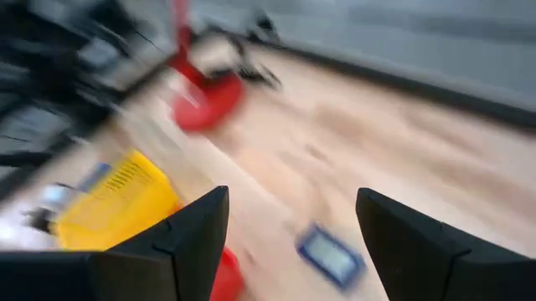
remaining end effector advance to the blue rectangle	12.3 cm.
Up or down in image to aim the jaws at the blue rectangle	Down.
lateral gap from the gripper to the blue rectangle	Right 5.1 cm.
